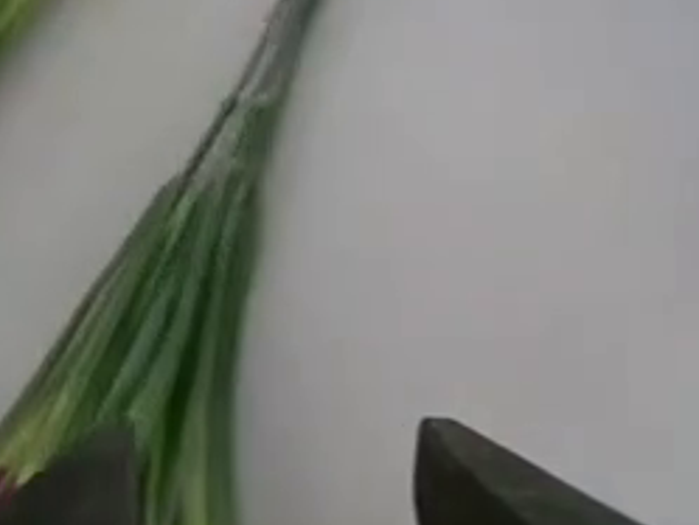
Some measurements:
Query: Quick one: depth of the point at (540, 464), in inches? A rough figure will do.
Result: 9 inches
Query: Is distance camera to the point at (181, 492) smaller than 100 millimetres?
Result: no
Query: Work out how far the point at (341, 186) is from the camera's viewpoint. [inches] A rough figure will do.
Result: 9 inches
